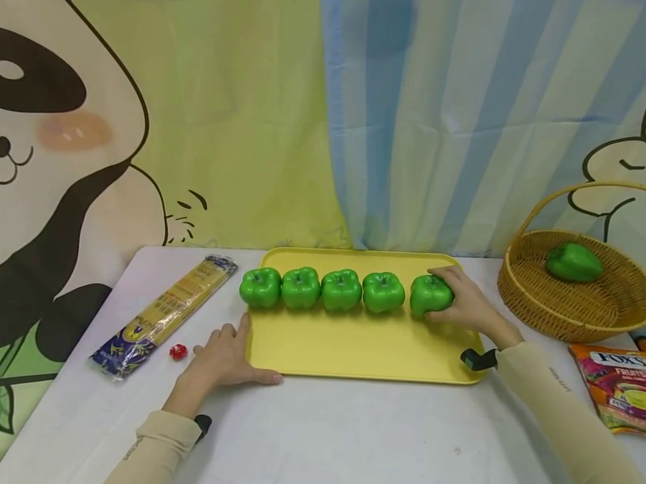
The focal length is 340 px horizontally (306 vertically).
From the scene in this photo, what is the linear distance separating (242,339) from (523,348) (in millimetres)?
426

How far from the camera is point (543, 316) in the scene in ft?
1.871

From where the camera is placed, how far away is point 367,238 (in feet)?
2.356

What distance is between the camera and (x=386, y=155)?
1.887 ft

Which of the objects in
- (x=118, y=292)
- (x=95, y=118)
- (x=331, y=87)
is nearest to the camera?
(x=331, y=87)

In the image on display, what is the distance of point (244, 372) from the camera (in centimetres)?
50.6

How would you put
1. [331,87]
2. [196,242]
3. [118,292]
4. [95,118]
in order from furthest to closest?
1. [196,242]
2. [118,292]
3. [95,118]
4. [331,87]

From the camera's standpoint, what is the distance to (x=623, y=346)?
58.3 cm

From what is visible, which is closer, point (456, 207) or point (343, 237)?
point (456, 207)

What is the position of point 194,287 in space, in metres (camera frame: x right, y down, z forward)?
(-0.252, 0.099, 0.673)

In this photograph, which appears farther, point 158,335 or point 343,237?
point 343,237

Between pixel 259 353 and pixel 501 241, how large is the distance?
0.547 metres

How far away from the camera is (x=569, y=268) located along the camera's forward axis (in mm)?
647

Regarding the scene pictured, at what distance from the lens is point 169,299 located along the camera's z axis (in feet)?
2.114

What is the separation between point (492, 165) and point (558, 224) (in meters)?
0.236

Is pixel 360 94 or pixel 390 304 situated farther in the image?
pixel 390 304

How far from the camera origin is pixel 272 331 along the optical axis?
2.008 feet

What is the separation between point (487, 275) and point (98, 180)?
78.9 cm

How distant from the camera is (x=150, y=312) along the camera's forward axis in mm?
625

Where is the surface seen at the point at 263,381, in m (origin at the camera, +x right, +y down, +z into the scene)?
(-0.095, 0.247, 0.536)

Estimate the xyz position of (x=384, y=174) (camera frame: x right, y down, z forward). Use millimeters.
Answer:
(108, -132, 596)

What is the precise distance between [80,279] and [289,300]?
1.213ft

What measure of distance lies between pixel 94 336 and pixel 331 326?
0.427 m
